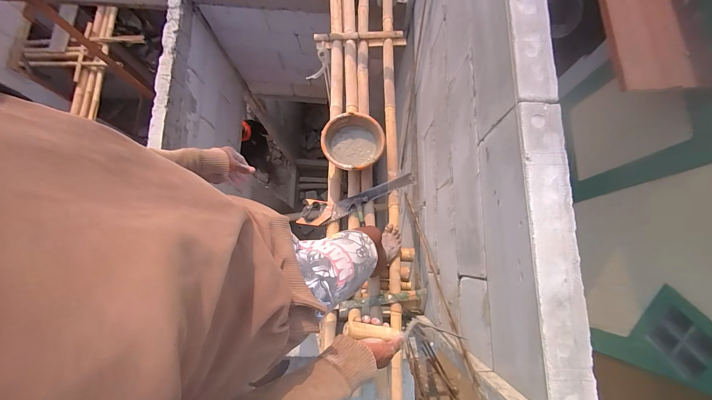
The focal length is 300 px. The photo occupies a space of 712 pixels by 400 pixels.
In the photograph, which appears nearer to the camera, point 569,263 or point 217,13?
point 569,263

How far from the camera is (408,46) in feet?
5.514

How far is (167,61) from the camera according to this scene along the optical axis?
161.9cm

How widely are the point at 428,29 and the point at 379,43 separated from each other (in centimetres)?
31.8

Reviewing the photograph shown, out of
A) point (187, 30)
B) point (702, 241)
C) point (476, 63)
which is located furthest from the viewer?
point (702, 241)

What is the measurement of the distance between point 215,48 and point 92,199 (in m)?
2.211

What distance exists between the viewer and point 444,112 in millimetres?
1086

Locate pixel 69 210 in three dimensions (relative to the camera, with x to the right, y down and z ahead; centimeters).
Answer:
(-19.4, 0.7, 20.4)

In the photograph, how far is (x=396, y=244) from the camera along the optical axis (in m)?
1.285

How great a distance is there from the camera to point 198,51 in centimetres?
183.4

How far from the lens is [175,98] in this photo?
5.474 feet

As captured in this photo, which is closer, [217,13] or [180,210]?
[180,210]

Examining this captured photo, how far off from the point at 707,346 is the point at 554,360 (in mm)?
2407

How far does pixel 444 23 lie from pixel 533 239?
0.893 meters

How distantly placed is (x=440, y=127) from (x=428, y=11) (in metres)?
0.605

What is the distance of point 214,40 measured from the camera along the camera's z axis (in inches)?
78.98

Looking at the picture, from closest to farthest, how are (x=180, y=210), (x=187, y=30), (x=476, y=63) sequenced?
1. (x=180, y=210)
2. (x=476, y=63)
3. (x=187, y=30)

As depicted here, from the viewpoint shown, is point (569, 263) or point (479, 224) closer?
point (569, 263)

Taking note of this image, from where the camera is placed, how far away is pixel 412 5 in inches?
62.20

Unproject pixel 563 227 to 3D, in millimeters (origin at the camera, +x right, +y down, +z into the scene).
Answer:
(349, 47, 507)

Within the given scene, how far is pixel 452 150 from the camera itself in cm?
91.4

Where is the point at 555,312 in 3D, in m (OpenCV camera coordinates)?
(0.316, 0.179, 0.478)

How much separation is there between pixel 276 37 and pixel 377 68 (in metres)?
0.687
